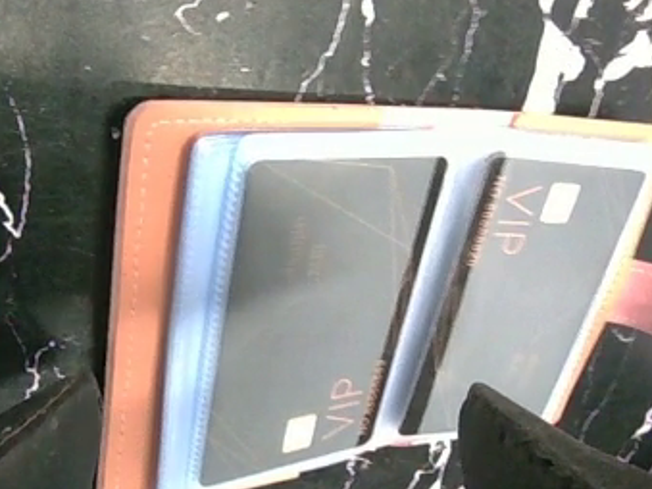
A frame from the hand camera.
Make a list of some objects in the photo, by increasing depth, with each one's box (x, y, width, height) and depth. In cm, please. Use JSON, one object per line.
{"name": "grey VIP card", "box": [200, 158, 244, 327], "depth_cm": 17.1}
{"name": "grey VIP card", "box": [402, 158, 242, 277], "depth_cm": 20.3}

